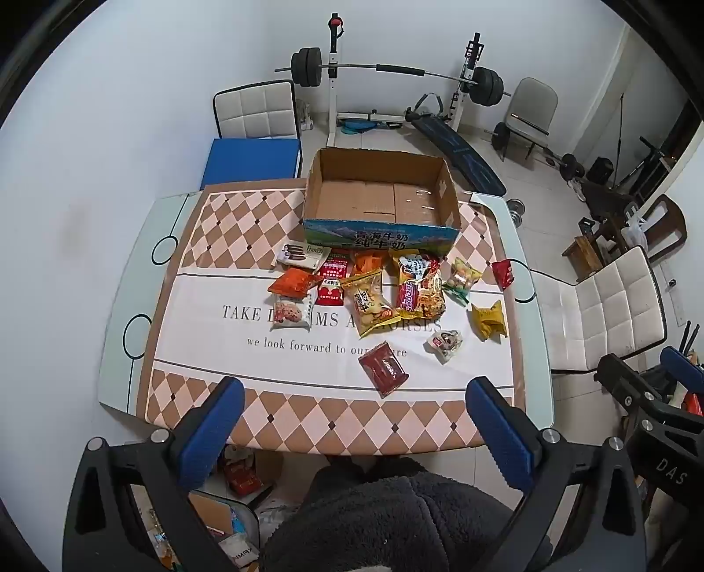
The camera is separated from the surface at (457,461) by 102.6 cm.
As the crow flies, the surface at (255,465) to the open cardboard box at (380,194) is 109.9 cm.
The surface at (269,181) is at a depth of 73.3 cm.
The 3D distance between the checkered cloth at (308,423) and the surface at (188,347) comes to 31.9 cm.
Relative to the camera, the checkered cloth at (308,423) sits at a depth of 48.2 cm.
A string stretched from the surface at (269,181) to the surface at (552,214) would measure 212.8 cm.
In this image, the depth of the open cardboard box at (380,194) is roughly 71.0 cm.
